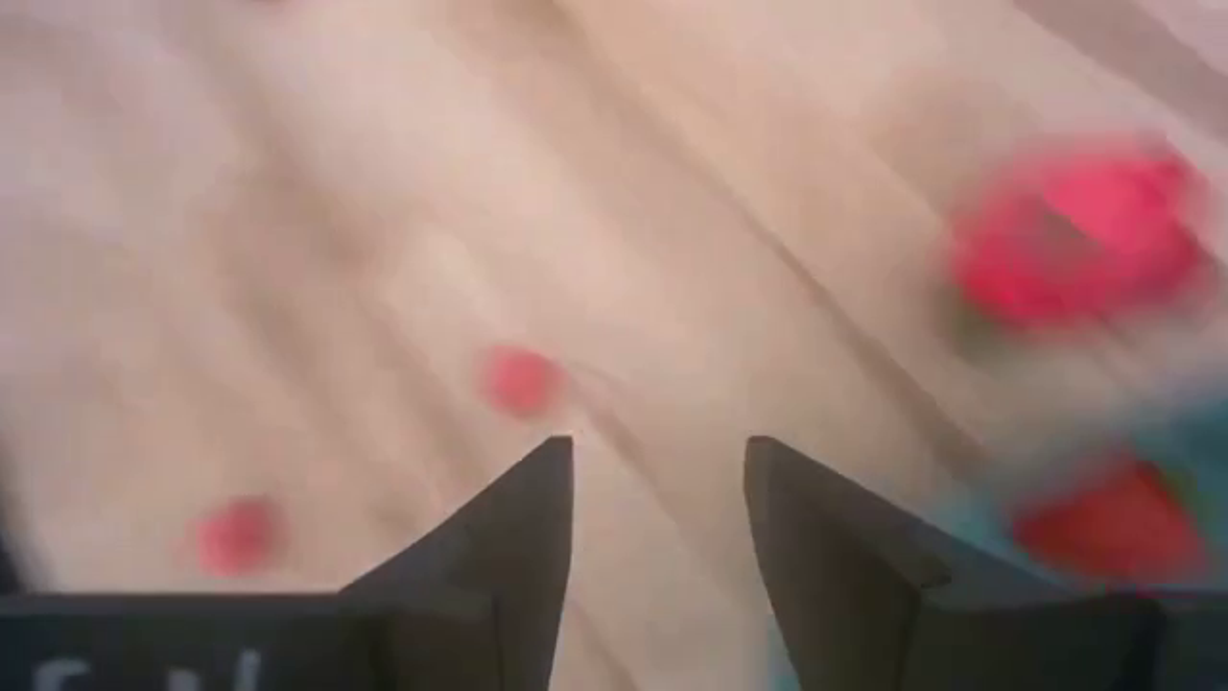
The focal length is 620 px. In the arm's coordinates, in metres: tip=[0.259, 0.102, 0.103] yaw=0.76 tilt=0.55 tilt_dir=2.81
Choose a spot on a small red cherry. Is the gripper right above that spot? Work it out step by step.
Small red cherry: pixel (522, 377)
Spot straight below the gripper: (727, 438)
Offset right in the picture ~ -0.078 m
Offset up in the picture ~ 0.023 m
Picture right, in the arm's axes = (cos(yaw), sin(yaw)) = (cos(0.76), sin(0.76)) = (0.725, 0.689)
Picture up, in the arm's axes = (-sin(yaw), cos(yaw)) = (-0.689, 0.725)
Move = offset right * picture right + offset up * picture up = -0.078 * (0.725, 0.689) + 0.023 * (-0.689, 0.725) = (-0.072, -0.037) m
Goal = tip + move = (0.259, 0.102) + (-0.072, -0.037) = (0.187, 0.065) m
Length of the move = sqrt((-0.072)**2 + (-0.037)**2) = 0.081 m
Lined up (within 0.02 m)? 0.081 >= 0.02, so no
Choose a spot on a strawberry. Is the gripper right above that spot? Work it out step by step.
Strawberry: pixel (1115, 530)
Spot straight below the gripper: (727, 438)
Offset right in the picture ~ 0.118 m
Offset up in the picture ~ -0.028 m
Picture right, in the arm's axes = (cos(yaw), sin(yaw)) = (cos(0.76), sin(0.76)) = (0.725, 0.689)
Picture up, in the arm's axes = (-sin(yaw), cos(yaw)) = (-0.689, 0.725)
Move = offset right * picture right + offset up * picture up = 0.118 * (0.725, 0.689) + (-0.028) * (-0.689, 0.725) = (0.105, 0.061) m
Goal = tip + move = (0.259, 0.102) + (0.105, 0.061) = (0.364, 0.163) m
Length of the move = sqrt(0.105**2 + 0.061**2) = 0.121 m
Lined up (within 0.02 m)? 0.121 >= 0.02, so no
